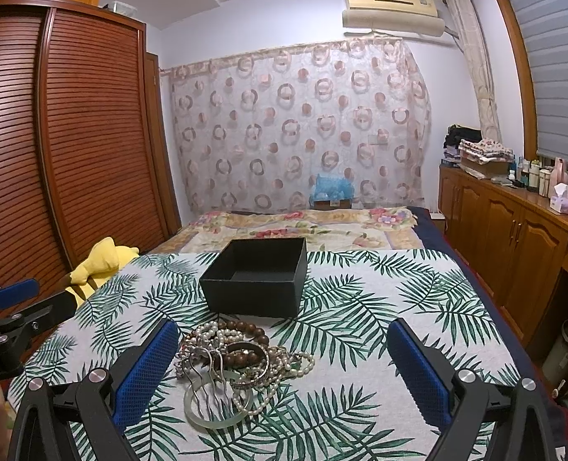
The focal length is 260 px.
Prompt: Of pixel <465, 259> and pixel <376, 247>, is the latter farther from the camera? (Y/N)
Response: N

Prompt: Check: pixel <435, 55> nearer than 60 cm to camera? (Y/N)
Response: N

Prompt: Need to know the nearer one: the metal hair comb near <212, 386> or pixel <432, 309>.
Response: the metal hair comb near <212, 386>

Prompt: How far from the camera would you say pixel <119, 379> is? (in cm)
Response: 6.0 cm

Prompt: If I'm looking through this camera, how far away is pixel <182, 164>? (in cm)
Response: 233.0 cm

